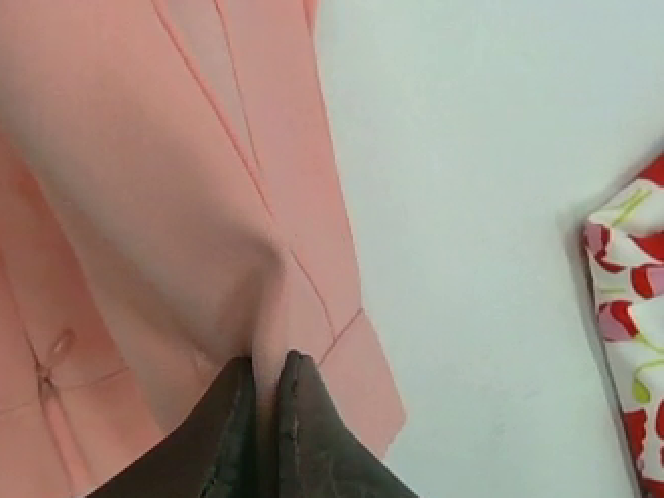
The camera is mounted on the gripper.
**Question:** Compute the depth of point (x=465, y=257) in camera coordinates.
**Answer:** It's 0.333m away.

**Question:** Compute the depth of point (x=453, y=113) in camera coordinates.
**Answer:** It's 0.324m away.

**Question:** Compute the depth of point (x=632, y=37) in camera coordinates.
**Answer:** It's 0.367m away.

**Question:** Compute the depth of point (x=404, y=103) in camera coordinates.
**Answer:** It's 0.313m away.

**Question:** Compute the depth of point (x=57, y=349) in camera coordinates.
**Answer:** It's 0.215m away.

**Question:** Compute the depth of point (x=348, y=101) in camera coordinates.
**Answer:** It's 0.301m away.

